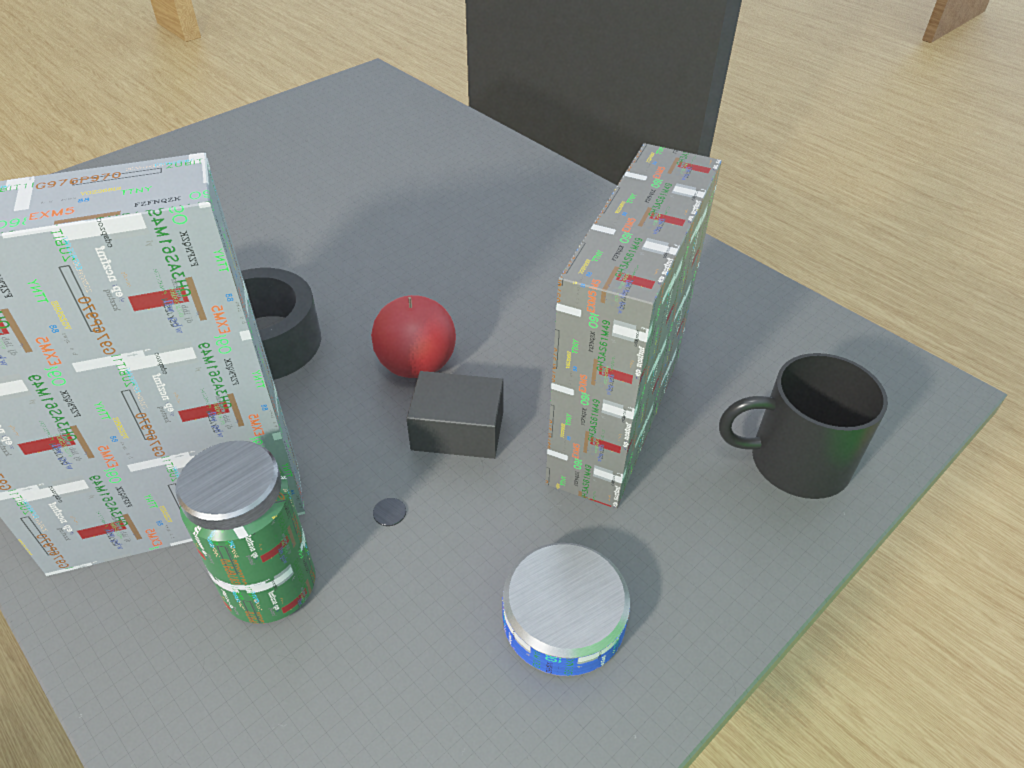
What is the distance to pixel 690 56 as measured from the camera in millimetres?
1427

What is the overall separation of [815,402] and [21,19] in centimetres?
354.4

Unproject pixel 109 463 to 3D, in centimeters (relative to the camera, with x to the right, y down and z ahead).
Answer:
(-26.2, 5.2, 51.4)

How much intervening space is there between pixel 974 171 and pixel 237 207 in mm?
2264

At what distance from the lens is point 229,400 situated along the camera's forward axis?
50.8 centimetres

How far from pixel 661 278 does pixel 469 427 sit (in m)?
0.213

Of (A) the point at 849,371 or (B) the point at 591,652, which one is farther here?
(A) the point at 849,371

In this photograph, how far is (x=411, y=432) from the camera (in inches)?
25.12

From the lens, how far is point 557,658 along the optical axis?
1.645 feet

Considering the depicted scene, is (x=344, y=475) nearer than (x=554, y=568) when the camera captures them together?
No

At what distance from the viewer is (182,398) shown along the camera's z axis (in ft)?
1.624

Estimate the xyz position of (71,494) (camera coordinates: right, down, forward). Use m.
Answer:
(-0.291, 0.073, 0.523)

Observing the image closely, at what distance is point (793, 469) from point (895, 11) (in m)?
3.321

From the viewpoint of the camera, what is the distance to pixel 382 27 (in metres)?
3.052

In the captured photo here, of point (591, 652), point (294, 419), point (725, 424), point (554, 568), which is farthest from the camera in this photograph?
point (294, 419)

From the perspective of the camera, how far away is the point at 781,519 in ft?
2.005

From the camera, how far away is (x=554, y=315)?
77.6 cm
